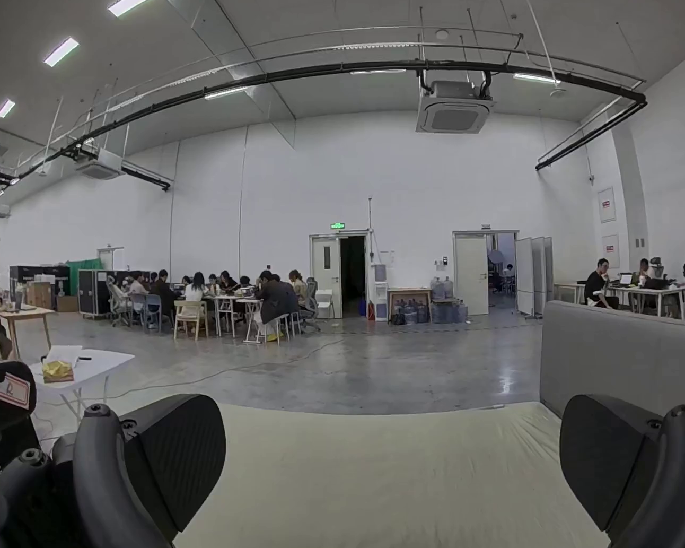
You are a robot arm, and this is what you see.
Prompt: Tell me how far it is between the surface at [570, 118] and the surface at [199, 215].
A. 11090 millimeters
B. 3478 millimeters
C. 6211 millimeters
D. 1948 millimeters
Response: A

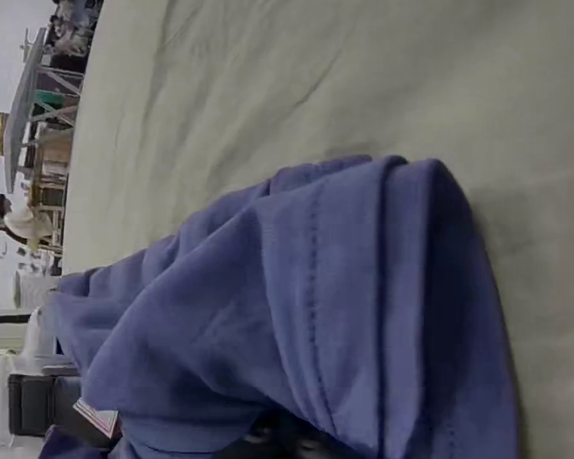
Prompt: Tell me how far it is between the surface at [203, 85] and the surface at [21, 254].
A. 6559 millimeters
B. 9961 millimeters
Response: B

